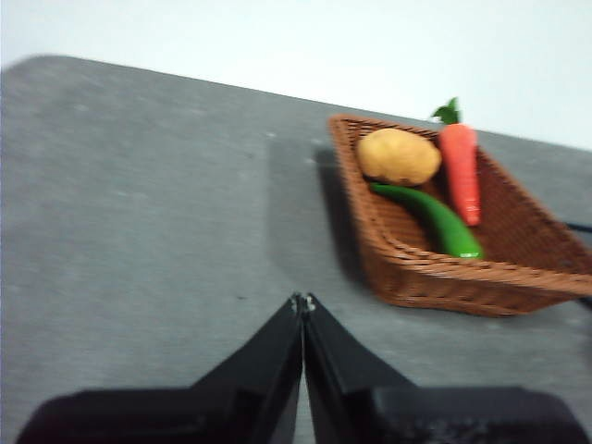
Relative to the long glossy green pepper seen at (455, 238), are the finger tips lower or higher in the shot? The finger tips are lower in the shot.
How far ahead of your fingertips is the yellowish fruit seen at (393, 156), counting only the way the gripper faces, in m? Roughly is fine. The yellowish fruit seen at (393, 156): 0.34 meters.
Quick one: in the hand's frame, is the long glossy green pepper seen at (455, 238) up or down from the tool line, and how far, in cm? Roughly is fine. The TCP, moving up or down in gripper coordinates to center on the long glossy green pepper seen at (455, 238), needs to go 7 centimeters down.
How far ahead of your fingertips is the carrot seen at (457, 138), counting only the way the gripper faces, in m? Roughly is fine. The carrot seen at (457, 138): 0.38 meters.
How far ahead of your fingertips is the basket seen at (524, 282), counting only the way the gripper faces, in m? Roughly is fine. The basket seen at (524, 282): 0.14 meters.
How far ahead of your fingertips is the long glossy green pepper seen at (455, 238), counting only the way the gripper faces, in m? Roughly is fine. The long glossy green pepper seen at (455, 238): 0.22 meters.
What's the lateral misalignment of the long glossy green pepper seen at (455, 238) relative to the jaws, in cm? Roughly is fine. For the long glossy green pepper seen at (455, 238): 13 centimeters right.
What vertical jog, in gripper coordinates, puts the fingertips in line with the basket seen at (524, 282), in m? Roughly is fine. The up/down offset of the basket seen at (524, 282) from the tool axis, in the gripper frame, is 0.07 meters down.
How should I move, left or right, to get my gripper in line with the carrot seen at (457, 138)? Pretty sure it's right.
